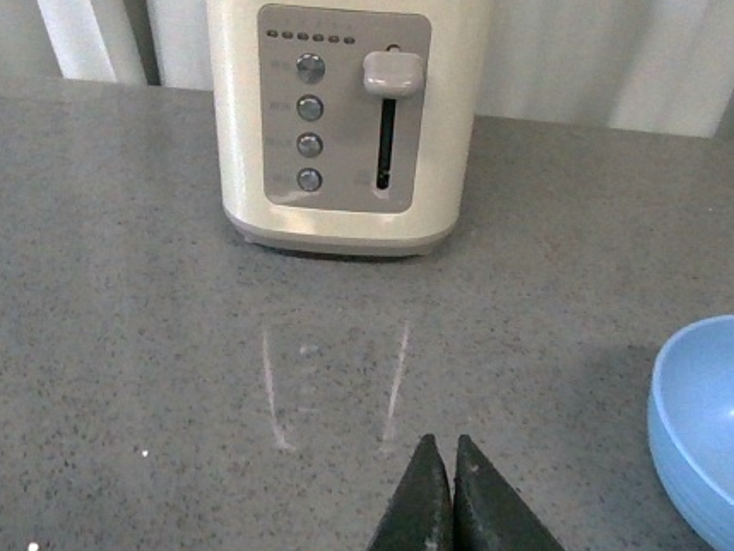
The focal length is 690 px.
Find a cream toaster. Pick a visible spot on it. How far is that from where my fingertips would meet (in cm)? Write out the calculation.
Where the fingertips would meet: pixel (432, 460), depth ≈ 10.2 cm
Cream toaster: pixel (348, 67), depth ≈ 35.3 cm
Ahead = object depth − fingertip depth = 35.3 − 10.2 = 25.1 cm
Right of the fingertips ≈ -2.1 cm
Down from the fingertips ≈ -15.0 cm
Distance = √(ahead² + right² + down²) = √(25.1² + (-2.1)² + (-15.0)²) = 29.3 cm
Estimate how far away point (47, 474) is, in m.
0.302
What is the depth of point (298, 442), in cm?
32.7
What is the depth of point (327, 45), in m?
0.348
